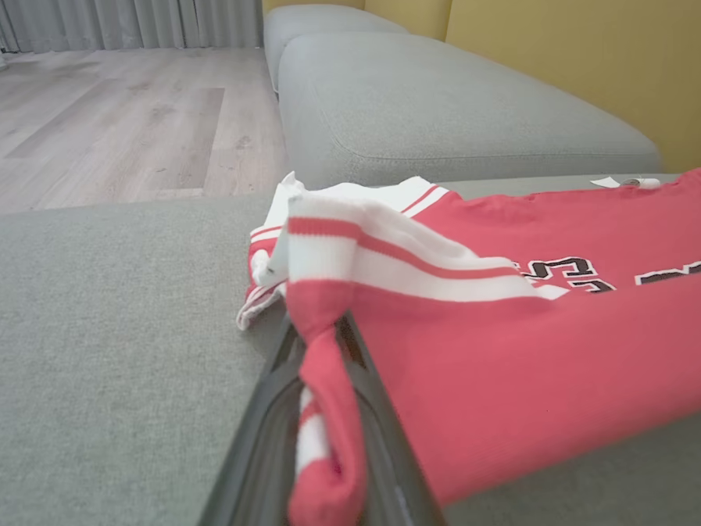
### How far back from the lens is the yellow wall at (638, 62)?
Relative to the camera, the yellow wall at (638, 62) sits at a depth of 72.8 centimetres.

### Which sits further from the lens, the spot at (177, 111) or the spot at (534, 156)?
Comparing the spot at (534, 156) with the spot at (177, 111), the object at greater depth is the spot at (177, 111).

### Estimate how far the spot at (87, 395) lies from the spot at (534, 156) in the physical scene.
The spot at (87, 395) lies at a distance from the spot at (534, 156) of about 60.0 centimetres.

